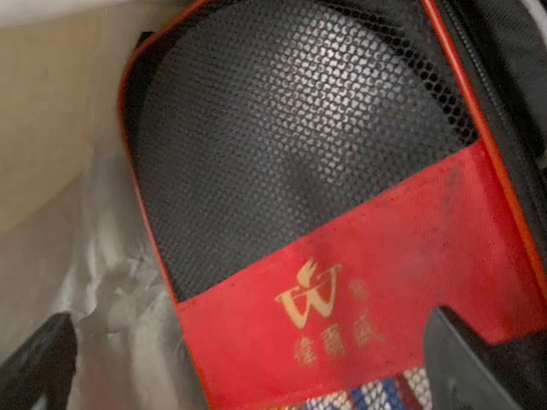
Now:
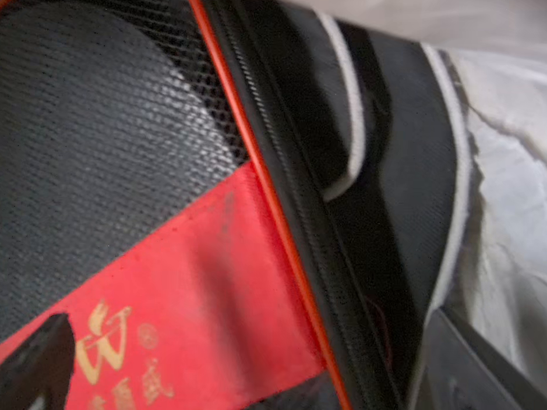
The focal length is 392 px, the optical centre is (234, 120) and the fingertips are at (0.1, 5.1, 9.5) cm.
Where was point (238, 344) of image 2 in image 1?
[455, 300]
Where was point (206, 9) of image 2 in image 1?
out of view
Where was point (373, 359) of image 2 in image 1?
out of view
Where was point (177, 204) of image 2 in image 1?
[396, 177]
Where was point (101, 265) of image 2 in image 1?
[311, 228]
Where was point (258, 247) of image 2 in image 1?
[482, 217]
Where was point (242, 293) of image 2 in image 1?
[462, 256]
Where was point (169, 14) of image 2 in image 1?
[388, 7]
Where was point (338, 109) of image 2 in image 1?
[538, 92]
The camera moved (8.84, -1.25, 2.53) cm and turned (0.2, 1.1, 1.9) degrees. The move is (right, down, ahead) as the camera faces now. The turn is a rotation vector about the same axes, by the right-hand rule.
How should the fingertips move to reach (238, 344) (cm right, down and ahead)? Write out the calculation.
Same point in image 1: (455, 300)
Lens distortion: small
With the camera's turn undone = (455, 300) rotated by (-0.2, -1.1, -1.9) degrees = (451, 292)
Shift in x = 451 - 238 = 213 px
Pixels from centre = 451 - 234 = 217 px
Depth = (focal length × move right - pixels from centre × move ahead) / shift = (392 × 8.84 - 217 × 2.53) / 213 = (3465.28 - 549.01) / 213 = 2916.27 / 213 = 13.7 cm
Right of the camera ≈ 0.1 cm
Down from the camera ≈ 7.3 cm
From the fingertips = (right, down, depth) - fingertips = (0.1, 7.3, 13.7) - (0.1, 5.1, 9.5) = (0.0, 2.2, 4.2) cm
Between the fingers? no
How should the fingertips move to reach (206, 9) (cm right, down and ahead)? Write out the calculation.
Same point in image 1: out of view, so can't triangulate
Depth by eye ≈ 12.7 cm
Right of the camera ≈ -0.9 cm
Down from the camera ≈ -3.4 cm
From the fingertips = (right, down, depth) - fingertips = (-0.9, -3.4, 12.7) - (0.1, 5.1, 9.5) = (-1.0, -8.5, 3.2) cm
Between the fingers? no
